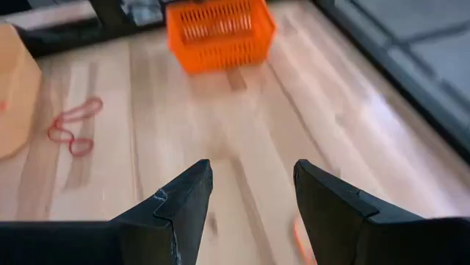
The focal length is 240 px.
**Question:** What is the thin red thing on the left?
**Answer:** It looks like a loosely looped piece of red cord or string.

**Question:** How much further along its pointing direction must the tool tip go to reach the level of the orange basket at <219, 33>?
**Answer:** Approximately 0.353 m.

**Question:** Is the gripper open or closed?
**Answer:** The gripper is open, with a gap between its fingers.

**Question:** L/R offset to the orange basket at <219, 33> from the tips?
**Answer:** Should be 0.036 m to the left.

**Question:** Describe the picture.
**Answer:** A blurry view past two dark gripper fingers shows a light wooden surface with an orange basket at the far edge, a looped red cord on the left, and part of a tan object at the left edge.

